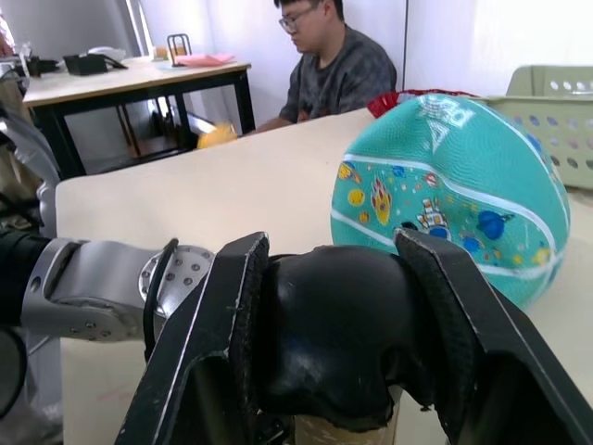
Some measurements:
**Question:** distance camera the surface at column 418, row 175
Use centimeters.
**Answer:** Close to 26.6 cm.

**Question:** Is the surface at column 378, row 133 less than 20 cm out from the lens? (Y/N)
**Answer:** N

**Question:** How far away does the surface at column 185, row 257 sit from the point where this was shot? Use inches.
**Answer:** About 9.4 in.

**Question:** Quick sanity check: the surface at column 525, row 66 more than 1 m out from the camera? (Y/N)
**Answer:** N

